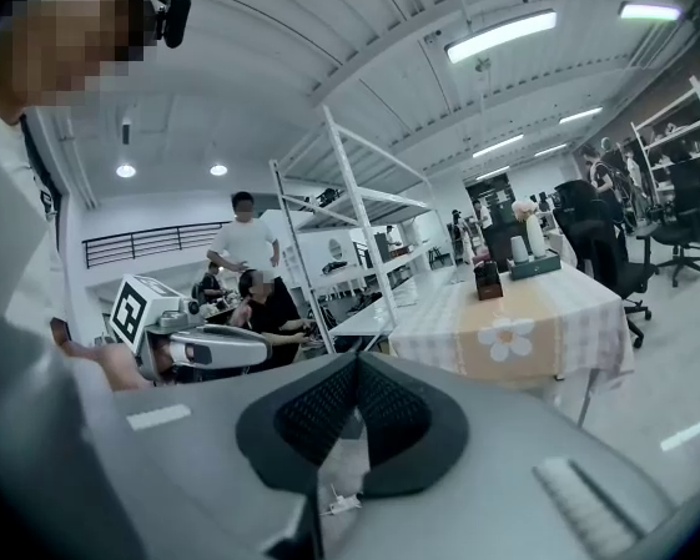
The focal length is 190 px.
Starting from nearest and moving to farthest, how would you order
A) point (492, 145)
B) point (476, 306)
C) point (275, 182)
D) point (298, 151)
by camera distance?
point (476, 306) → point (298, 151) → point (275, 182) → point (492, 145)

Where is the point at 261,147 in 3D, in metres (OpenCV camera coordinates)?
(-1.295, -1.851, 2.191)

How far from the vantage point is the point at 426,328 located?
694 millimetres

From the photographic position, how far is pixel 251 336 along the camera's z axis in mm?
202

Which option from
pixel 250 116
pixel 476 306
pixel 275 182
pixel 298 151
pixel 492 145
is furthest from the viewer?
pixel 492 145

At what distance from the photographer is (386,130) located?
2393mm

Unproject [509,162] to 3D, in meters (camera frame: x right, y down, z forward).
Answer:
(4.551, -3.252, 3.722)

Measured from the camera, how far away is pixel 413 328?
2.416 ft

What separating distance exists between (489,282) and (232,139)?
2.980 m

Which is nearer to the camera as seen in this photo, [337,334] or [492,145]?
[337,334]

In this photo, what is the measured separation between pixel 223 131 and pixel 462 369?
3.013 meters

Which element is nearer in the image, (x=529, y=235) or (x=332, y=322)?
(x=529, y=235)

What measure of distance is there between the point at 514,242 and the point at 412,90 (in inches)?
91.30

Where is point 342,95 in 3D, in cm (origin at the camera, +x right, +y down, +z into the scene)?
(-11.0, -202.8, 153.0)

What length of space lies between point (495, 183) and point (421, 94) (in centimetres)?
426.5

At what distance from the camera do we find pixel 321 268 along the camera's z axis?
4.822m

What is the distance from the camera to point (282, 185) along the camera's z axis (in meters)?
1.233

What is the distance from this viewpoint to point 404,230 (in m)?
2.701

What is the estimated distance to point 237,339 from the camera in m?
0.183

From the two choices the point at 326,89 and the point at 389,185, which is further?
the point at 389,185

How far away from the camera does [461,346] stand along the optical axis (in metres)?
0.572

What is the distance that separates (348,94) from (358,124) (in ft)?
1.984

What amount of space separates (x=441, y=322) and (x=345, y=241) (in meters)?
4.234
